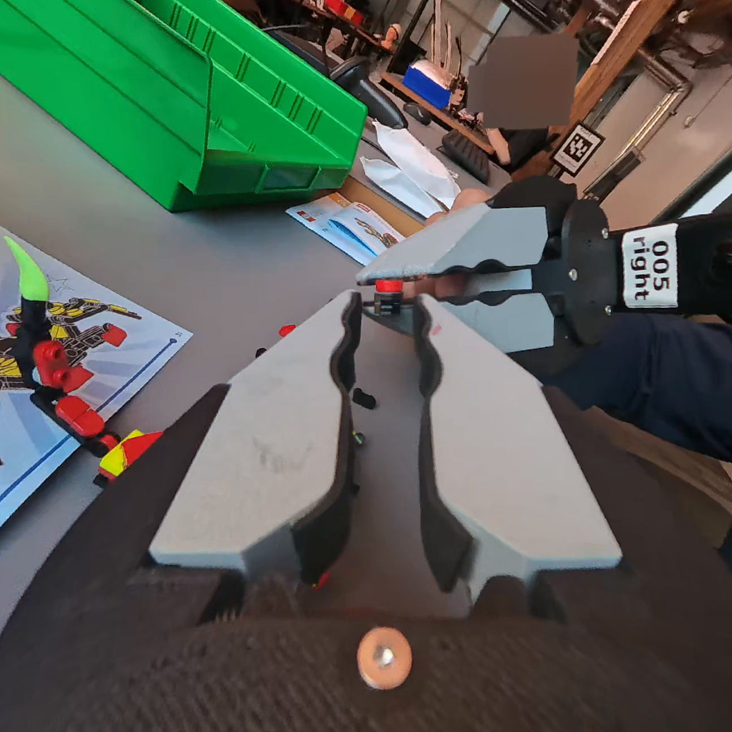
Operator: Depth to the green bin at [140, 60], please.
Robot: 26.5 cm
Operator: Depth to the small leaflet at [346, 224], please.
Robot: 43.4 cm
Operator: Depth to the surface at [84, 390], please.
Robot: 18.2 cm
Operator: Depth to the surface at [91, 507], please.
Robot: 7.4 cm
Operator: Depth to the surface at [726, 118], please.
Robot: 442.5 cm
